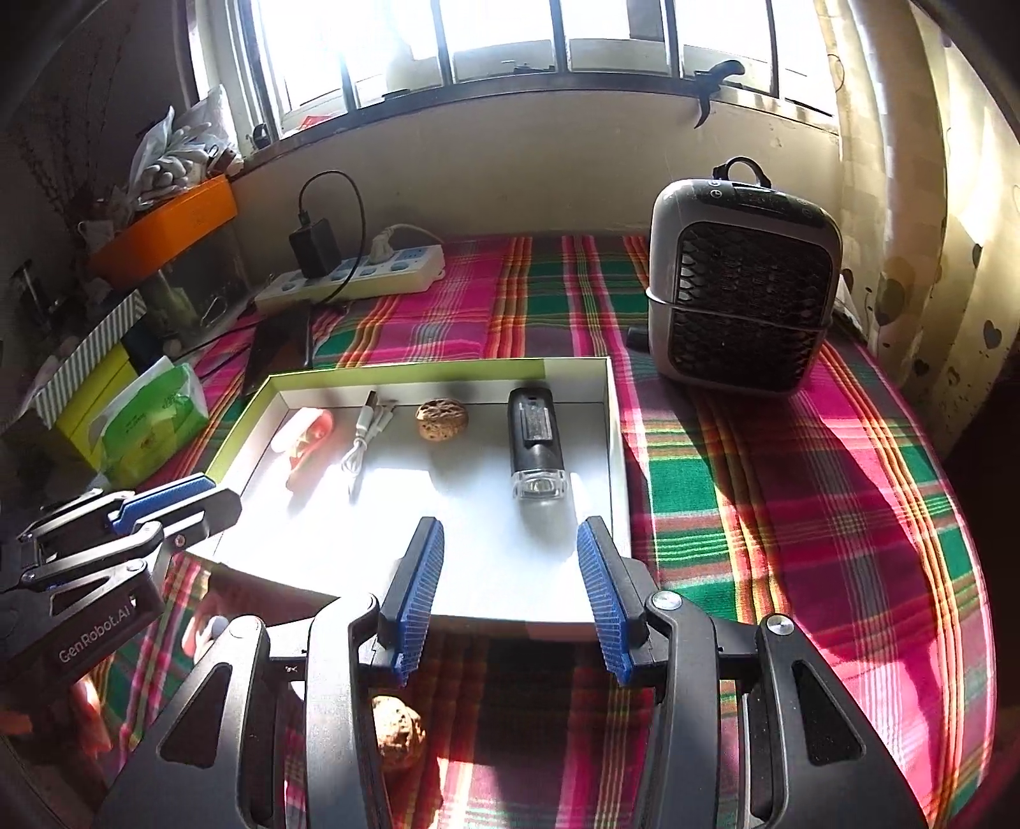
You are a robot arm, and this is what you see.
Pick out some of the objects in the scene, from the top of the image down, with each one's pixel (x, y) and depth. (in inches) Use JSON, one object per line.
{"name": "black power adapter", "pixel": [317, 254], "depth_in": 15.4}
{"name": "white power strip", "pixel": [410, 270], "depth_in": 14.8}
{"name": "gray portable heater", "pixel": [744, 272], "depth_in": 6.7}
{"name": "white USB cable", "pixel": [373, 418], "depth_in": 10.0}
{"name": "black flashlight", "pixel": [539, 472], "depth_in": 7.4}
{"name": "white shallow box", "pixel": [510, 566], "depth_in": 7.0}

